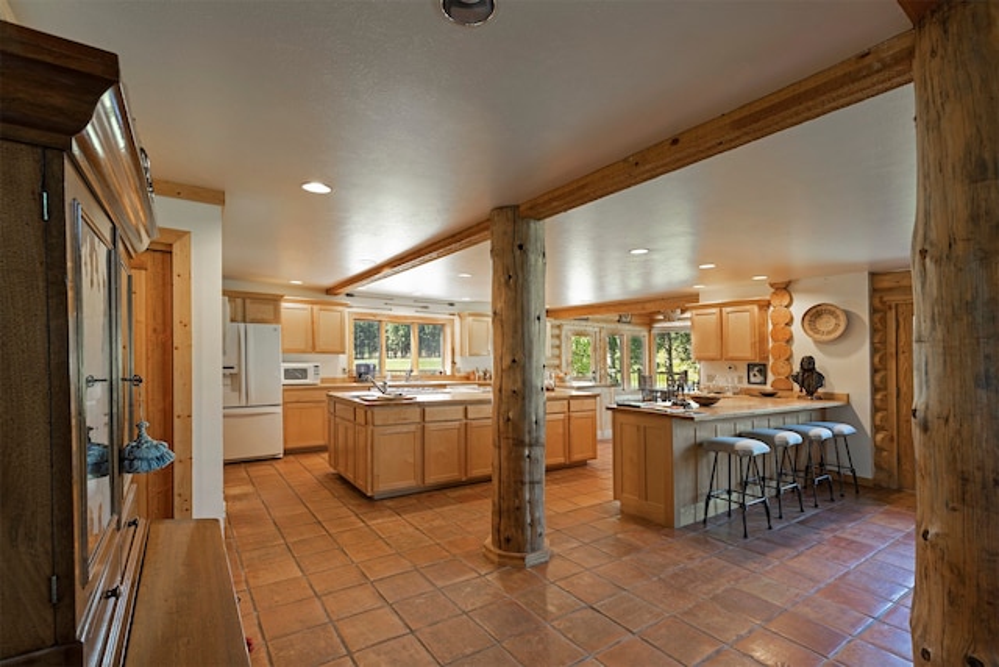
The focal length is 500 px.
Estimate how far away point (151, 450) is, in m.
1.226
